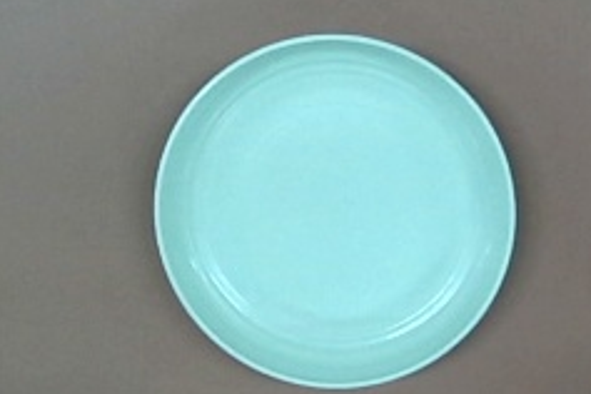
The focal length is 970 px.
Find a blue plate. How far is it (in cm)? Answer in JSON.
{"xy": [332, 193], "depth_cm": 54.9}
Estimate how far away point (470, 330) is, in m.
0.575
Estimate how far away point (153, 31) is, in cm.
53.5
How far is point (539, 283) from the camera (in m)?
0.567
